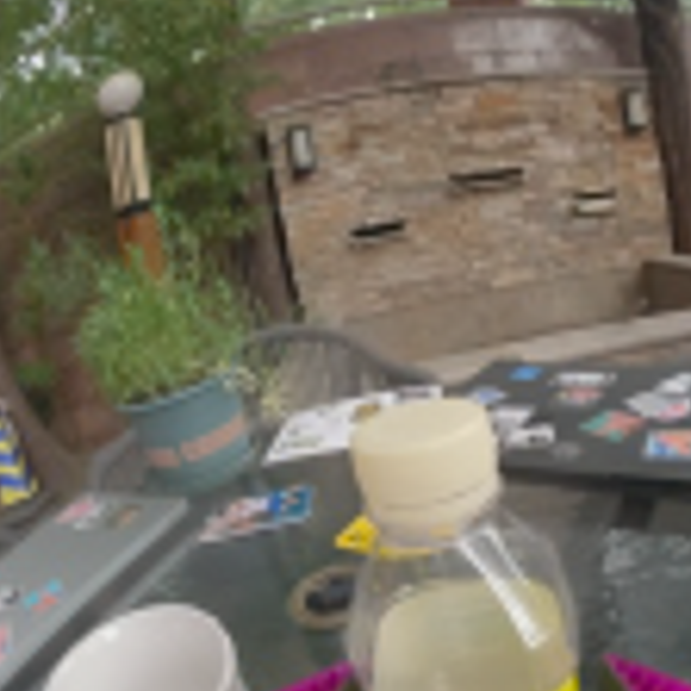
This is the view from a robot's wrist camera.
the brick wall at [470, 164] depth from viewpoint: 316 cm
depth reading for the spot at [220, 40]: 241 cm
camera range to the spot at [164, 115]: 245 cm
